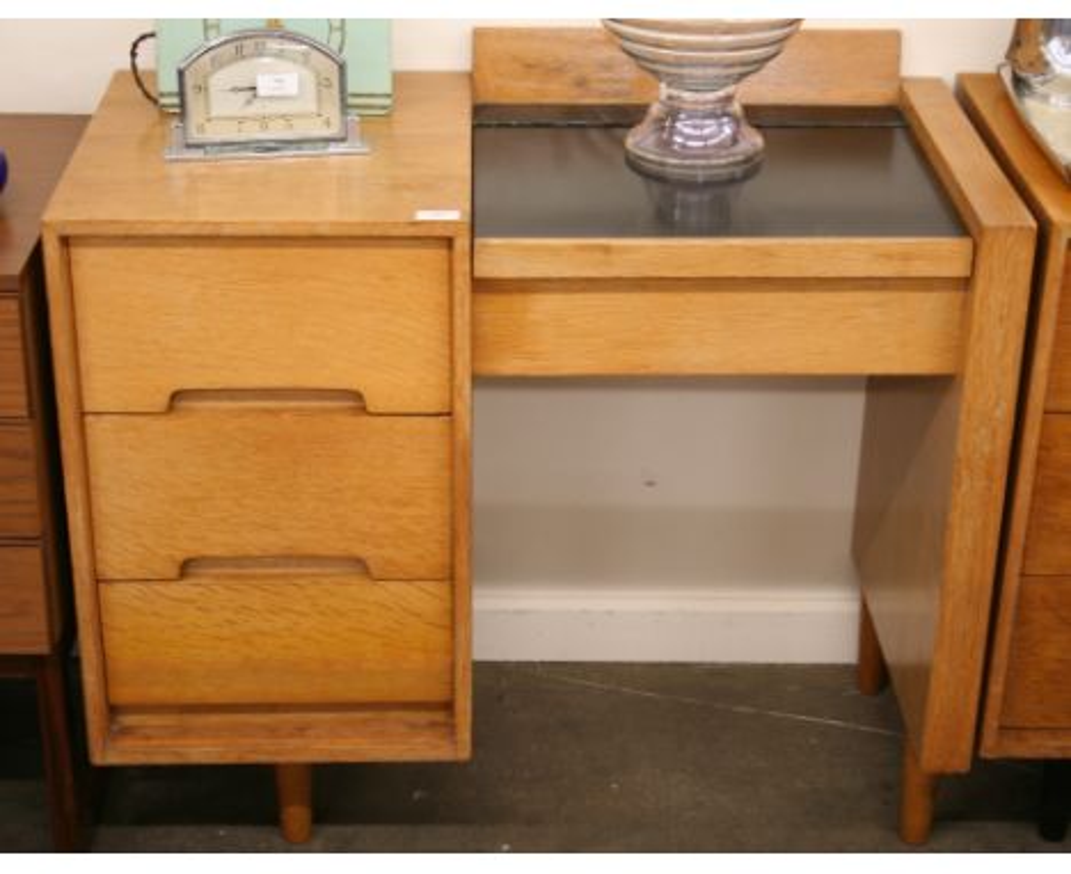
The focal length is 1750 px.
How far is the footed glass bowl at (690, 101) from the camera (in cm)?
175.9
